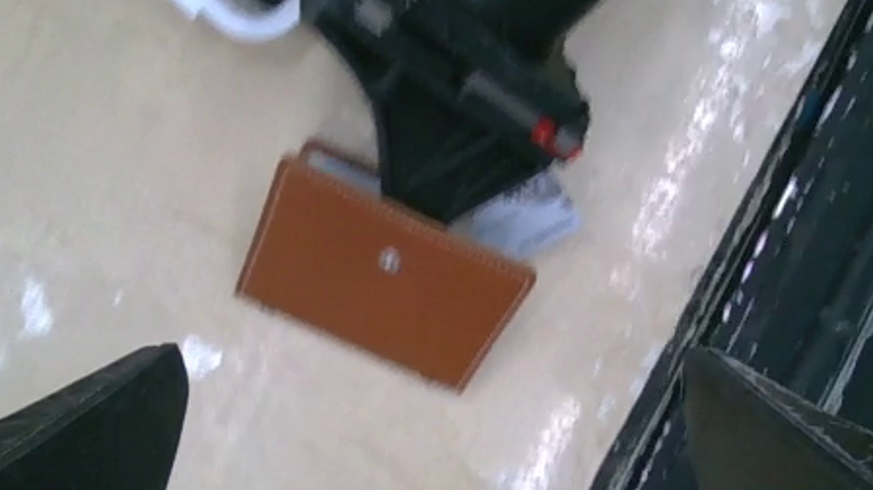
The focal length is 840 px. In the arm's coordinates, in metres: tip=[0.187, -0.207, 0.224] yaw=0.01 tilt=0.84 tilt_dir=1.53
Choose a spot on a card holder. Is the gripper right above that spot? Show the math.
Card holder: pixel (360, 269)
Spot straight below the gripper: (418, 279)
Error right in the image: about -0.023 m
Error up in the image: about 0.006 m
Image right, in the arm's axes = (cos(yaw), sin(yaw)) = (cos(0.01), sin(0.01)) = (1.000, 0.010)
Image up, in the arm's axes = (-sin(yaw), cos(yaw)) = (-0.010, 1.000)
Move = error right * image right + error up * image up = -0.023 * (1.000, 0.010) + 0.006 * (-0.010, 1.000) = (-0.023, 0.006) m
New position = tip + move = (0.187, -0.207) + (-0.023, 0.006) = (0.164, -0.201) m
Length of the move = sqrt((-0.023)^2 + 0.006^2) = 0.024 m
Lined up (within 0.02 m)? 0.024 >= 0.02, so no
